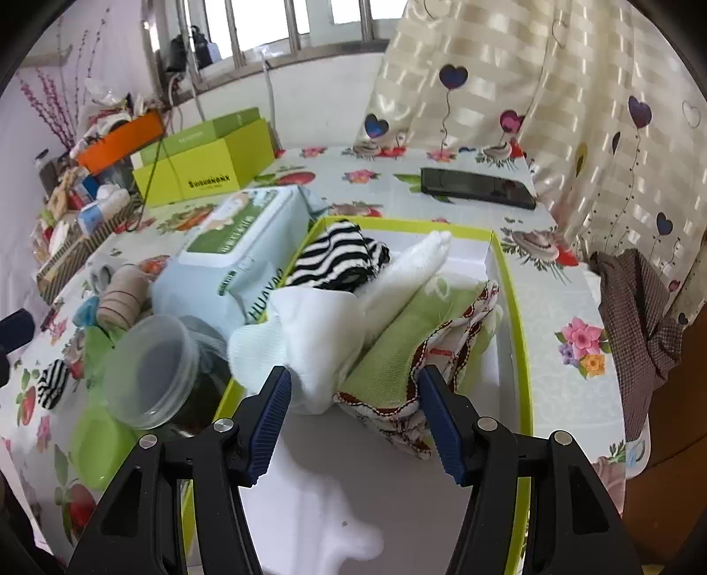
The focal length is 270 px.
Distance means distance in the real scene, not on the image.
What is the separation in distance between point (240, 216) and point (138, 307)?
0.151m

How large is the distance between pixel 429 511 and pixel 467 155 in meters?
0.503

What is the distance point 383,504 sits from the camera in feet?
0.364

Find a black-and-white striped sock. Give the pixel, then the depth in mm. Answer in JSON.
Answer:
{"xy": [336, 259], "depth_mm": 168}

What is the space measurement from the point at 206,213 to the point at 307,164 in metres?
0.197

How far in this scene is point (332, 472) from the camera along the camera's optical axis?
4.94 inches

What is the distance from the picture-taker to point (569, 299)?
0.185 meters

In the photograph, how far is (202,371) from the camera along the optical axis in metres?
0.129

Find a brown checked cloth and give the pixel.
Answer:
[636,327]

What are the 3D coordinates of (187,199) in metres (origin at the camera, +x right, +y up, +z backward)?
(-0.310, 0.188, -0.414)

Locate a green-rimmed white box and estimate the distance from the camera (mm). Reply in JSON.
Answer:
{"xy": [515, 310], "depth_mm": 148}

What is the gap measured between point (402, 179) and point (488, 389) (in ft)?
1.028

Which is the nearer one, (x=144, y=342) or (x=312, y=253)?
(x=144, y=342)

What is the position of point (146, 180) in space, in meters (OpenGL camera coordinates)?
(-0.412, 0.239, -0.384)

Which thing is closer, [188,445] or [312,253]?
[188,445]

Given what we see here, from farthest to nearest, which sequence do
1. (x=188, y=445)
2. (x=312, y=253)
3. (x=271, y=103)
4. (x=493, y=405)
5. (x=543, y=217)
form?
(x=271, y=103) > (x=543, y=217) > (x=312, y=253) > (x=493, y=405) > (x=188, y=445)

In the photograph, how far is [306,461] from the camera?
130 mm

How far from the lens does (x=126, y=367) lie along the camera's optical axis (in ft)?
0.371

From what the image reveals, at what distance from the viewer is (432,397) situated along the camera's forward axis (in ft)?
0.311

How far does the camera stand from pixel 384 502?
112 mm
